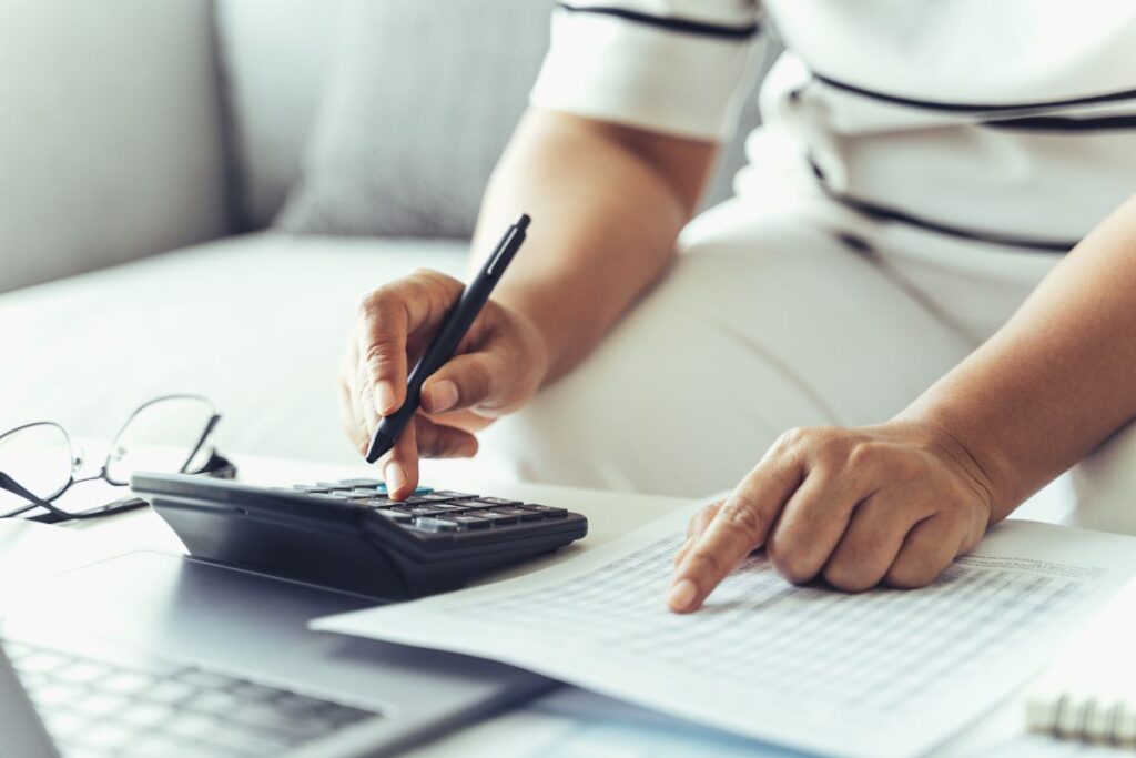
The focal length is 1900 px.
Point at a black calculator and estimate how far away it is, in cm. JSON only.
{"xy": [356, 532], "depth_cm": 61.8}
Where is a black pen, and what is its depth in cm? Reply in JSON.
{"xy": [448, 339], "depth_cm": 79.0}
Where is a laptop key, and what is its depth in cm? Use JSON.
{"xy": [206, 679], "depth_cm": 58.0}
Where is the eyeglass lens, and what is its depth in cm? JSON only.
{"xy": [162, 438], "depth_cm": 88.1}
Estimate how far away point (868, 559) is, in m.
0.645
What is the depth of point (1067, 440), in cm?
74.4
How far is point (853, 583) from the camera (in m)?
0.644
